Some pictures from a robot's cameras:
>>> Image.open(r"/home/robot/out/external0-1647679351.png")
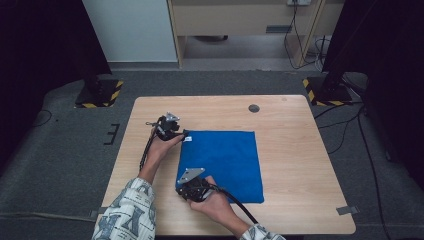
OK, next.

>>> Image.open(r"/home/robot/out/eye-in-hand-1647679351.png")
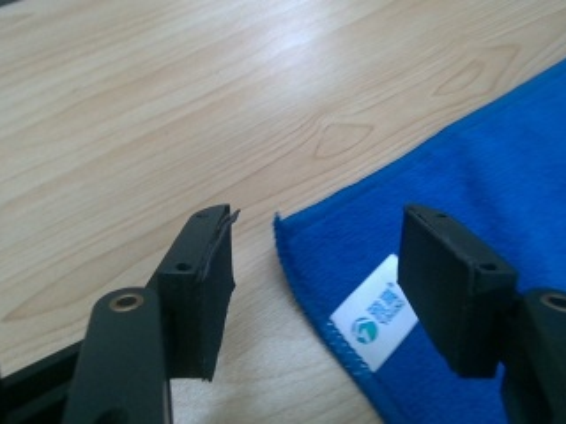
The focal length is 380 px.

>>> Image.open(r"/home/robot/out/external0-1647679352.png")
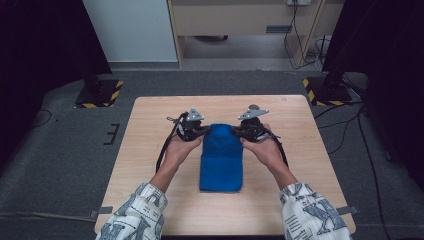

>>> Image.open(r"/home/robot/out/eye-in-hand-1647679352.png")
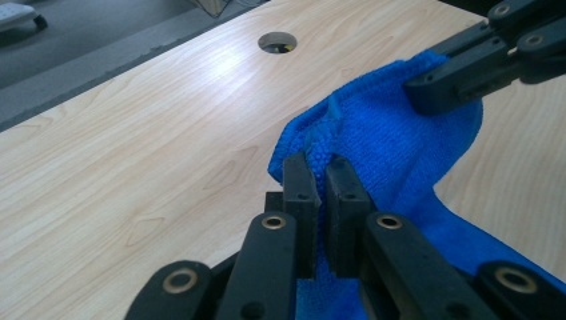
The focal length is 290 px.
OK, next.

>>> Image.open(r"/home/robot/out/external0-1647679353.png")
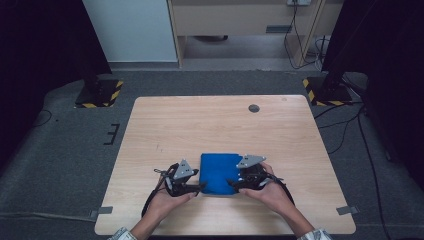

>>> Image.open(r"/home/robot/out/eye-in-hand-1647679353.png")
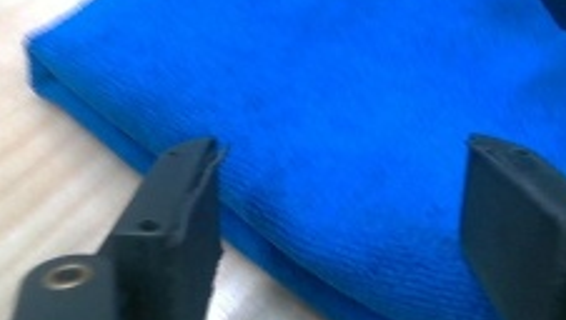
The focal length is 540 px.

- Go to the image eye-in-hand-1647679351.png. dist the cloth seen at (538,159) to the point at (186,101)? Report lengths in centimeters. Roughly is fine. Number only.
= 15
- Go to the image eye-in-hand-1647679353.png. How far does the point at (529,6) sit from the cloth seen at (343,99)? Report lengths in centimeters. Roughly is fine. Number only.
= 8
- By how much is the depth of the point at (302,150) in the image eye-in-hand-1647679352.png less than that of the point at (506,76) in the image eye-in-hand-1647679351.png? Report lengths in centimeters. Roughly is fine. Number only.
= 8
